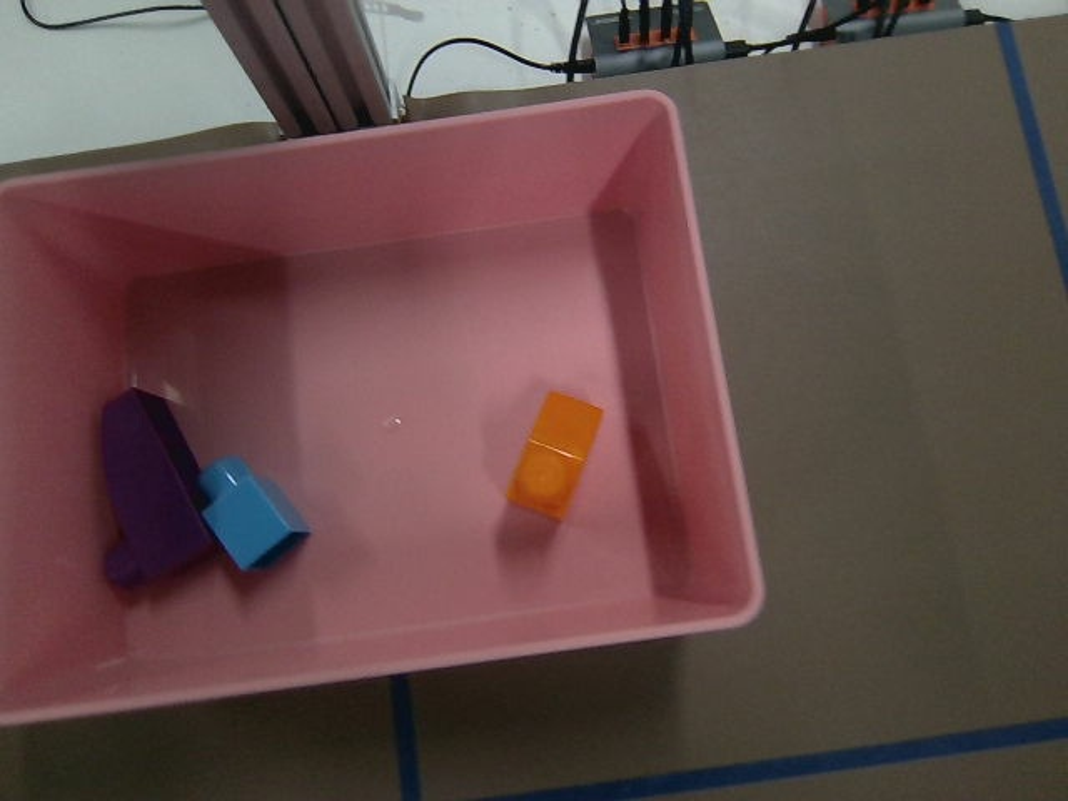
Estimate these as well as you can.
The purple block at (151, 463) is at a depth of 39 cm.
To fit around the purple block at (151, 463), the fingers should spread 4 cm.
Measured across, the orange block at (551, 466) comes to 3 cm.
